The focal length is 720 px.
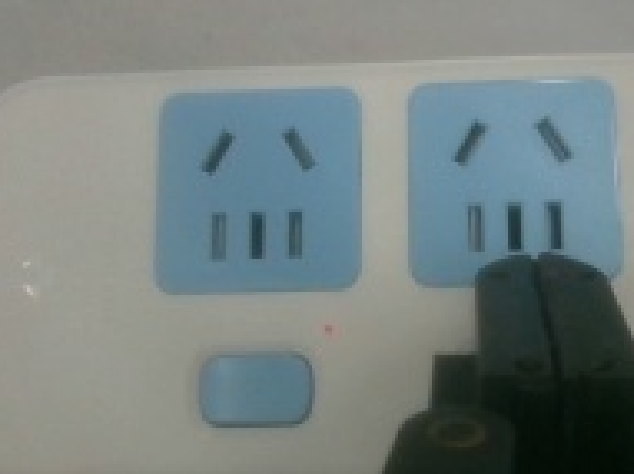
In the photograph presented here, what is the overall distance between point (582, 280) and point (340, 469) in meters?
0.048

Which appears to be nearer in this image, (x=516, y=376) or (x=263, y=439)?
(x=516, y=376)

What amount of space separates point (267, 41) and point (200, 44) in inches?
0.57

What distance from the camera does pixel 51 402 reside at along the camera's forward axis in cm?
12.5

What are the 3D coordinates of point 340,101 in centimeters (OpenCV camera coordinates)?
(0.4, -2.2, 12.2)

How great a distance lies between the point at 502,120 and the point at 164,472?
0.077m

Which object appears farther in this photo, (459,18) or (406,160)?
(459,18)

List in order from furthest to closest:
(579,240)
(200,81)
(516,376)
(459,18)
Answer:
(459,18), (200,81), (579,240), (516,376)

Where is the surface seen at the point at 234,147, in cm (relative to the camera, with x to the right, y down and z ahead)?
(-1.3, -1.5, 12.5)

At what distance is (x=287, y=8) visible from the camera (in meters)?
0.162

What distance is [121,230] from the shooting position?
0.127 m

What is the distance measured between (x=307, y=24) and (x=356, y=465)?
0.095 m

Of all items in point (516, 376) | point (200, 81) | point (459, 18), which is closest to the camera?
point (516, 376)

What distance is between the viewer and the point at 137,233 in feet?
0.415

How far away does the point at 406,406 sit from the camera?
0.111 metres

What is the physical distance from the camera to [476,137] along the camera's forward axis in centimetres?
11.5

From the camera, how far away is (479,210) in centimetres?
11.3

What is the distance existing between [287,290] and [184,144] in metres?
0.031

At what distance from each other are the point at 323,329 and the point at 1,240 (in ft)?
0.184

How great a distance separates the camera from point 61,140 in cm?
13.3

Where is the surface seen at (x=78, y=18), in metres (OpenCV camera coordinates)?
(-0.050, -0.048, 0.173)

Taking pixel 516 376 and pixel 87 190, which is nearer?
pixel 516 376

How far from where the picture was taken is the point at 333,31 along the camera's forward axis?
15.9 cm
